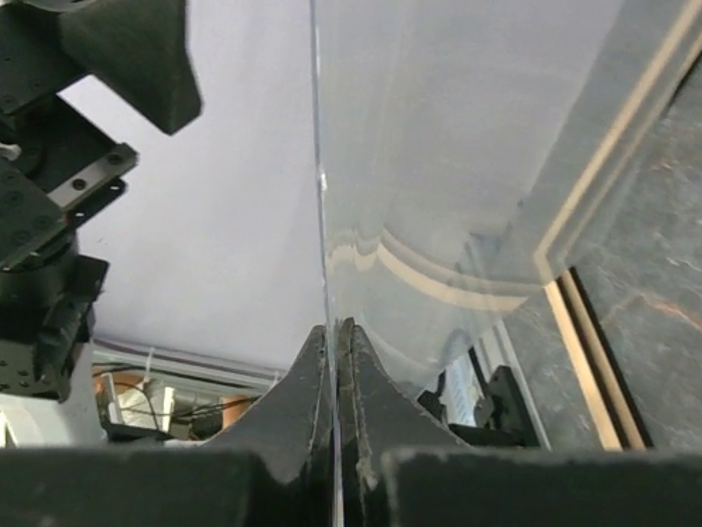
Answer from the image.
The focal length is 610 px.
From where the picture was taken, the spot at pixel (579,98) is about 0.468 m away.
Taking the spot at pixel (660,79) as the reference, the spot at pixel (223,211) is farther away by 0.283 m.
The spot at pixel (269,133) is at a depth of 0.664 m.
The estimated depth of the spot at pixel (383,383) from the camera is 0.102 m.
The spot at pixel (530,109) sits 0.478 m from the camera.
